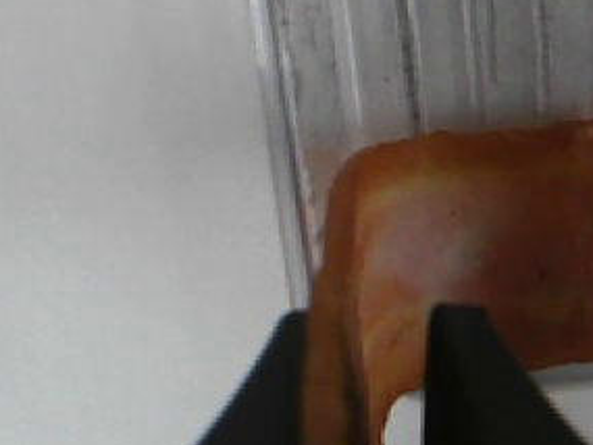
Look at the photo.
**From the camera, how far is pixel [246, 1]?
a: 2.2 centimetres
b: 16.1 centimetres
c: 8.3 centimetres
d: 4.2 centimetres**
b

**Between pixel [246, 1] and pixel [352, 236], what's the distance?
a: 4.1 centimetres
b: 2.4 centimetres
c: 7.2 centimetres
d: 12.5 centimetres**
a

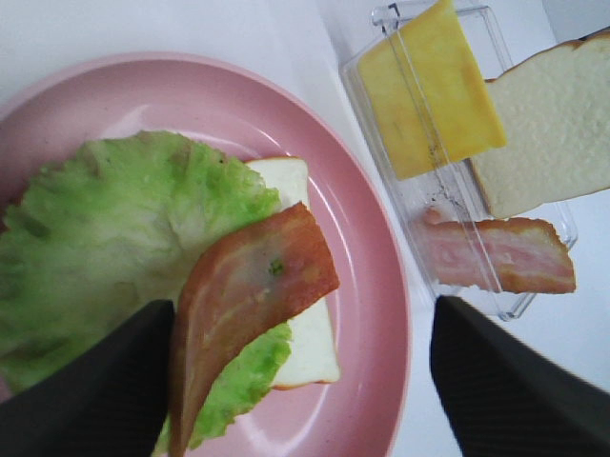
**From the camera, how far is pixel [144, 73]?
a: 18.3 centimetres
b: 10.0 centimetres
c: 3.0 centimetres
d: 5.5 centimetres**
a

**Between pixel [376, 368] and pixel [557, 289], what's the distance?
a: 18.7 centimetres
b: 10.1 centimetres**
b

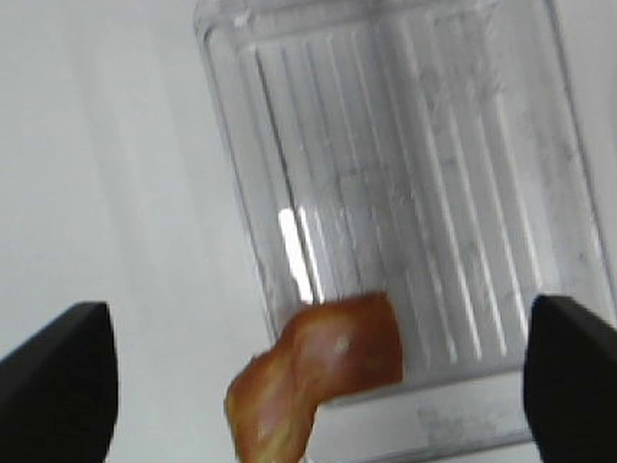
**From the camera, how far is pixel [486, 377]?
a: 32.7 centimetres
b: 66.5 centimetres**
a

**Between pixel [516, 16] and pixel [443, 243], what's the distance?
a: 4.9 centimetres
b: 2.3 centimetres
c: 22.4 centimetres
d: 10.4 centimetres**
d

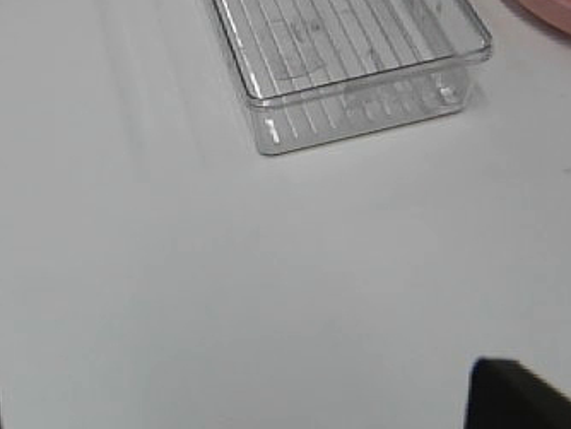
**From the camera, how far is pixel [522, 113]?
a: 25.2 centimetres
b: 48.1 centimetres**
b

**Between pixel [0, 19] and pixel [522, 113], what's the distance?
a: 32.8 centimetres
b: 48.8 centimetres**
a

